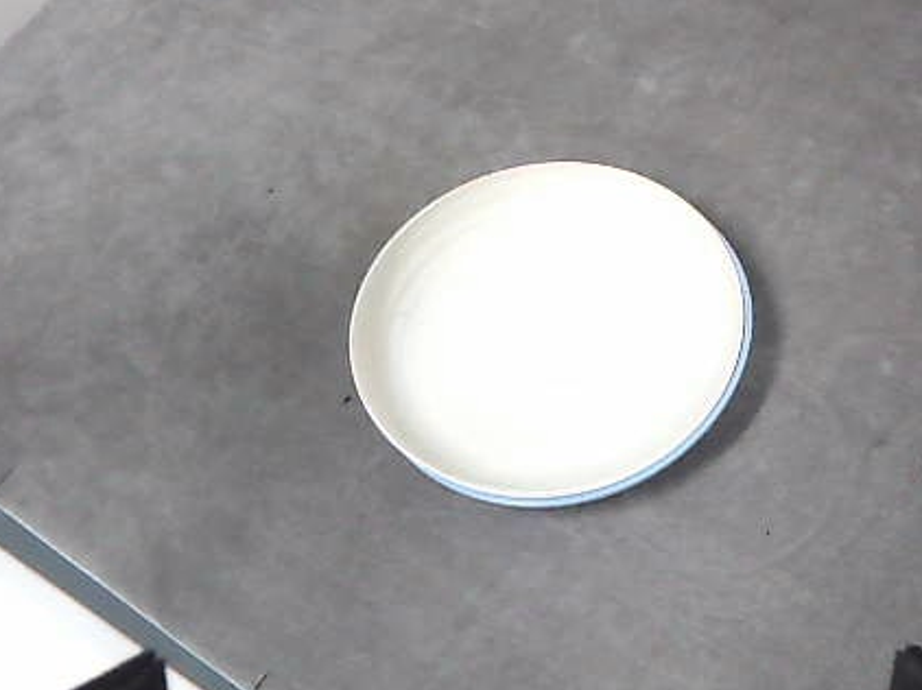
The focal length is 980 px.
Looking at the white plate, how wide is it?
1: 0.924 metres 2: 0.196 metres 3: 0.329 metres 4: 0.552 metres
2

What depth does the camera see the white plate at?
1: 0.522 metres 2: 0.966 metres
1

